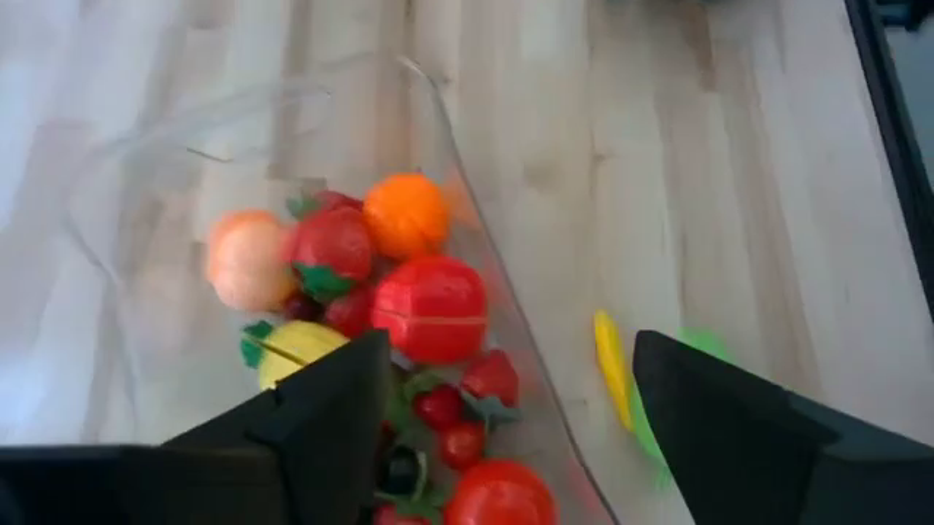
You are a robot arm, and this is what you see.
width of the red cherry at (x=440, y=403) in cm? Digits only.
2.3
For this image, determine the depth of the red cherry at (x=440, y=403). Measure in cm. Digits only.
24.0
